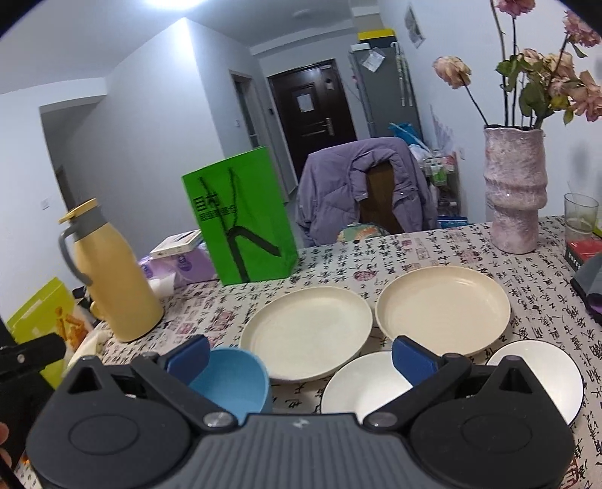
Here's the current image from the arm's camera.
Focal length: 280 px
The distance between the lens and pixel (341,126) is 4.32 meters.
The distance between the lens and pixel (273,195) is 0.58 meters.
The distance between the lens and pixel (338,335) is 0.41 meters.
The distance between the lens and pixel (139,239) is 3.36 meters.
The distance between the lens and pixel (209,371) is 0.33 meters.
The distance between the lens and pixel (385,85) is 2.38 meters.
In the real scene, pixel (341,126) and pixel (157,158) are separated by 3.06 meters, point to point.
